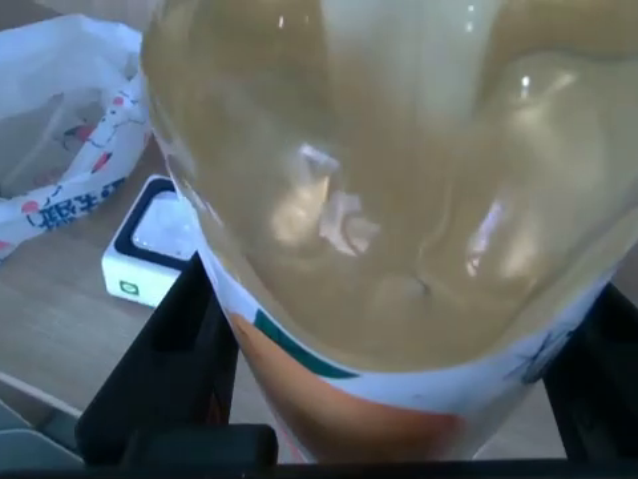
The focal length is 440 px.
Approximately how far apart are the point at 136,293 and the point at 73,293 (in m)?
0.069

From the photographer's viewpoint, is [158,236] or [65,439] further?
[65,439]

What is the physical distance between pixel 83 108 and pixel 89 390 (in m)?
0.345

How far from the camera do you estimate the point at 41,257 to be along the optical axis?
44.5 centimetres

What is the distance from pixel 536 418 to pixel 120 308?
0.434m

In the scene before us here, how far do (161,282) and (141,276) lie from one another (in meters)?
0.019

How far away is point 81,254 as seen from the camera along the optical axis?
1.493ft

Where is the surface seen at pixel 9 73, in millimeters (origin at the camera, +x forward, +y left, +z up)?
(465, 323, 174)

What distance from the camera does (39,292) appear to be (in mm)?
423

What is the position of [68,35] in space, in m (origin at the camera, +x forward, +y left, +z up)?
(0.500, 0.283, 0.232)

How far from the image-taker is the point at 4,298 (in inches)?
16.23

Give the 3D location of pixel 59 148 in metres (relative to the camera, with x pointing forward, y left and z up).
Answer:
(0.530, 0.310, 0.109)

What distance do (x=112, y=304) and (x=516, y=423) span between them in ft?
1.375

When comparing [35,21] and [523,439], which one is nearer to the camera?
[523,439]

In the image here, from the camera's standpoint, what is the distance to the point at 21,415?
925mm

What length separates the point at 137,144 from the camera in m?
0.482

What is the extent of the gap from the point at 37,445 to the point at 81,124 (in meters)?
0.717

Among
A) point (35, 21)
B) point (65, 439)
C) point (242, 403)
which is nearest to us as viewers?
point (242, 403)

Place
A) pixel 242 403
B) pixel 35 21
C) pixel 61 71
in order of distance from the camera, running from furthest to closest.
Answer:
1. pixel 35 21
2. pixel 61 71
3. pixel 242 403

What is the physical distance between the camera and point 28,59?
476 millimetres

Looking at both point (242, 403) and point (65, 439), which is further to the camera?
point (65, 439)

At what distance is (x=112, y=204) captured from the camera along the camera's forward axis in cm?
50.3

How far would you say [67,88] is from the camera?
50.9 cm
